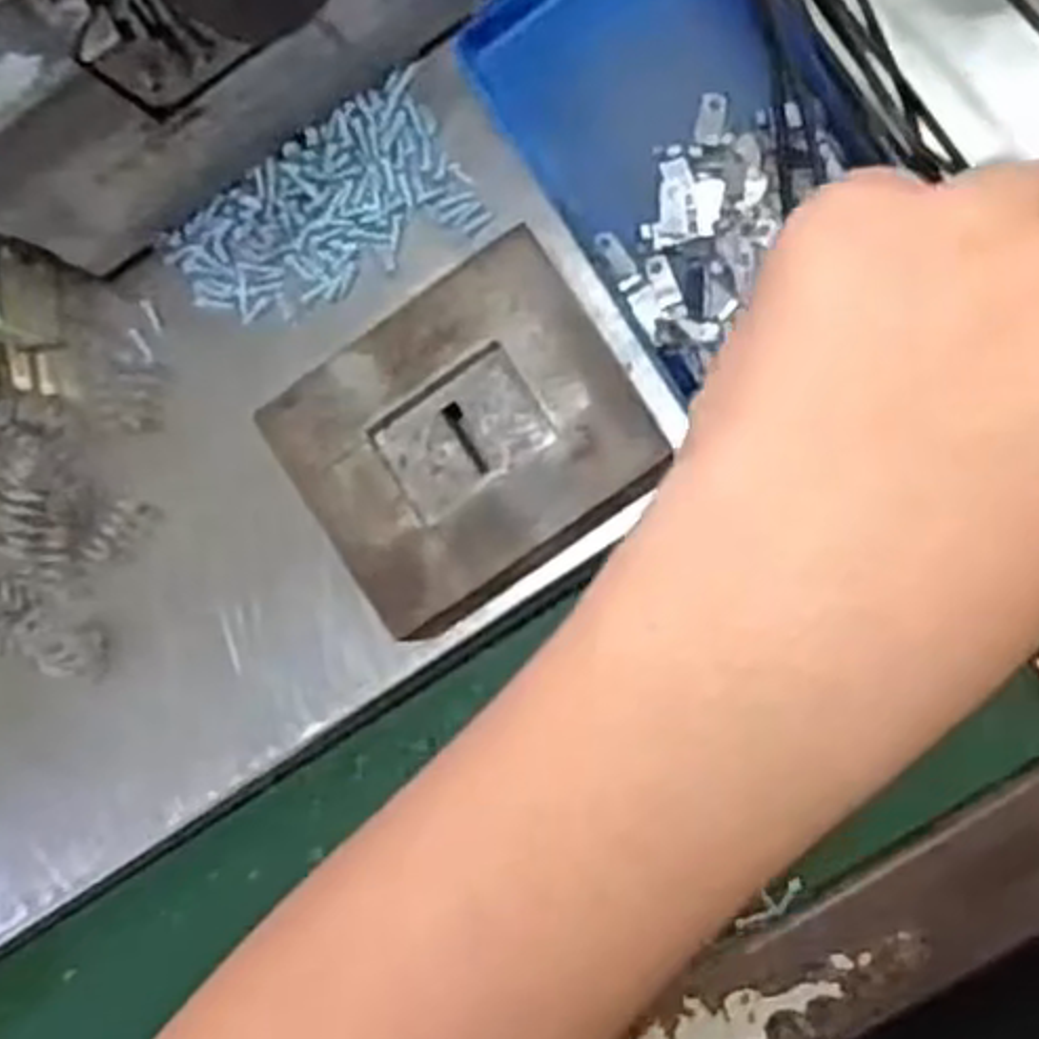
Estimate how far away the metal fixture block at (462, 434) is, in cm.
33.4
